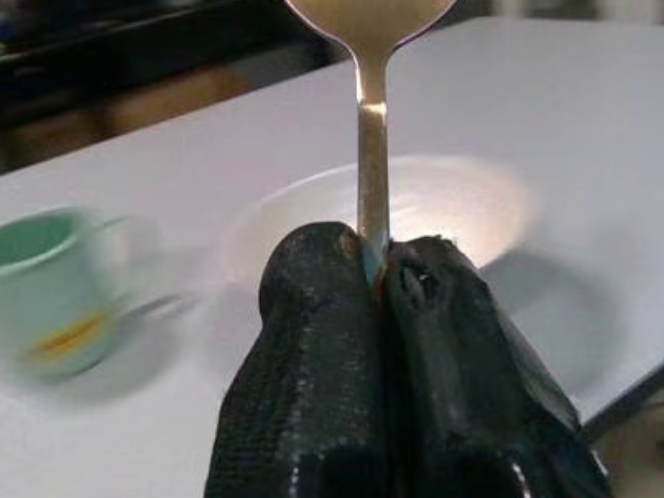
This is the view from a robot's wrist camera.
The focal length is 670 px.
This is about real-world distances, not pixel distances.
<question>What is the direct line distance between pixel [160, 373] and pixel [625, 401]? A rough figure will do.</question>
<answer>about 243 mm</answer>
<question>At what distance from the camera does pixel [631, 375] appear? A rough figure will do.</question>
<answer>about 333 mm</answer>
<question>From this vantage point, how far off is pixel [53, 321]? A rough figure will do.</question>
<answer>about 366 mm</answer>
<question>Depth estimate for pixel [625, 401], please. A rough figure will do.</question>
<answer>about 323 mm</answer>
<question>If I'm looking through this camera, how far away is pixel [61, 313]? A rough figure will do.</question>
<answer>about 367 mm</answer>
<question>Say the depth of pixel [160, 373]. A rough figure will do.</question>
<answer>about 380 mm</answer>
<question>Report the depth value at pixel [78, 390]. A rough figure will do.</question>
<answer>about 376 mm</answer>
